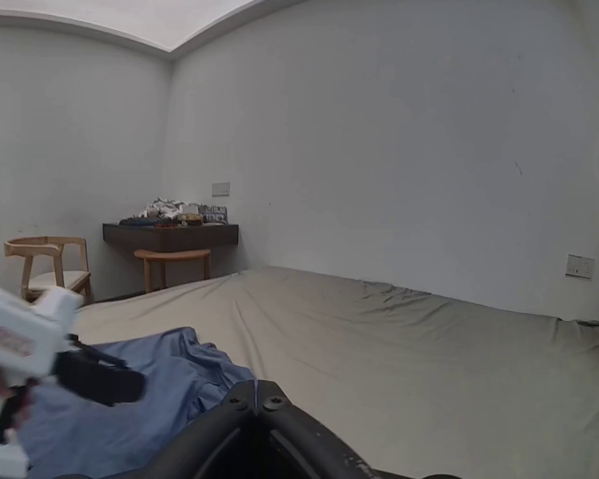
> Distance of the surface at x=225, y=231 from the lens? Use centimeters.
171.8 centimeters
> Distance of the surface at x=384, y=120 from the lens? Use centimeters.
128.9 centimeters
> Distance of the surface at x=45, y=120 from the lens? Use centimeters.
125.8 centimeters
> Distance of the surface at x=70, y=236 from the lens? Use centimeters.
153.9 centimeters
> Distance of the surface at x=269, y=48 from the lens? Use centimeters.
158.4 centimeters
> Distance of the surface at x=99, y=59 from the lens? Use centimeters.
152.9 centimeters
